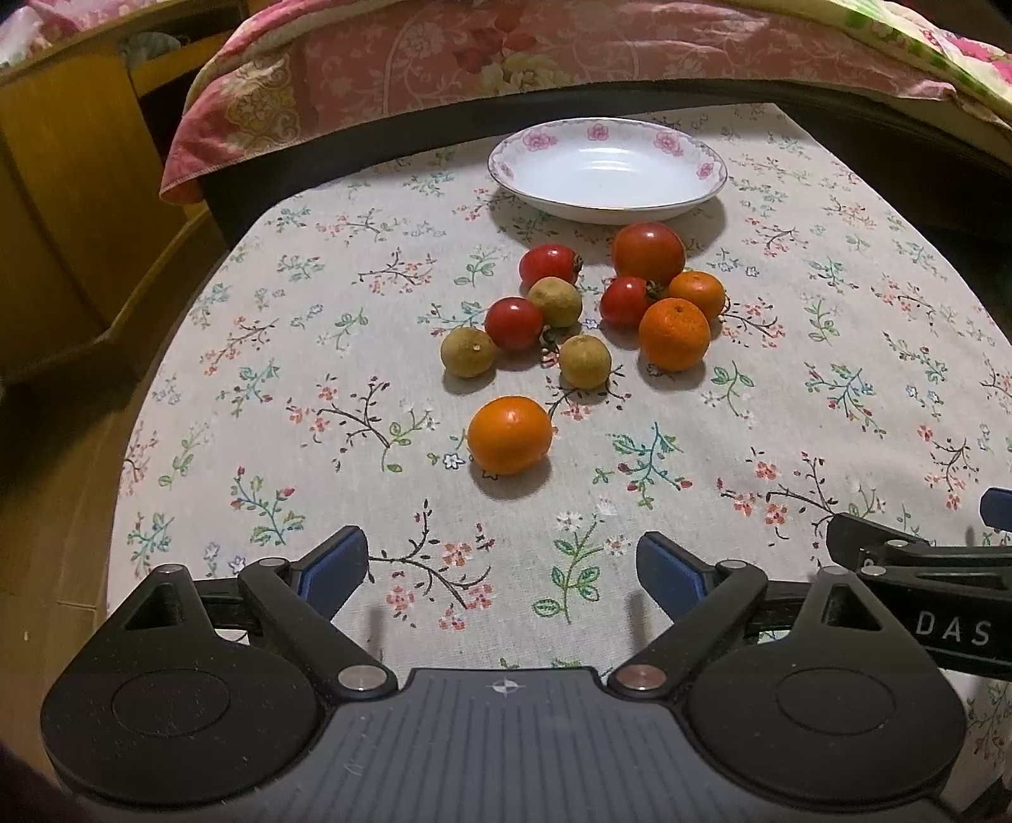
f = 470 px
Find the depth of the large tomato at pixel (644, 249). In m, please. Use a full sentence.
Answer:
The camera is separated from the large tomato at pixel (644, 249) by 0.238 m.
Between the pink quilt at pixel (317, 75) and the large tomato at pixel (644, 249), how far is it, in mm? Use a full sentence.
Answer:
The distance of the large tomato at pixel (644, 249) from the pink quilt at pixel (317, 75) is about 373 mm.
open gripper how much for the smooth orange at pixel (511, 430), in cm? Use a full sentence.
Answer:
Side to side, the width of the smooth orange at pixel (511, 430) is about 3.4 cm.
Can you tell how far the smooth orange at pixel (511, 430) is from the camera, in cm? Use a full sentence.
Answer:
Along the camera's viewing axis, the smooth orange at pixel (511, 430) is 18.4 cm out.
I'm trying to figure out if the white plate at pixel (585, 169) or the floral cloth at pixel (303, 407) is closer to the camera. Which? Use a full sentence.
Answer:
Between the white plate at pixel (585, 169) and the floral cloth at pixel (303, 407), the one more in the foreground is the floral cloth.
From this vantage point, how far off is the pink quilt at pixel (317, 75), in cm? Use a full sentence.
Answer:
From the viewpoint of this photo, the pink quilt at pixel (317, 75) is 33.9 cm away.
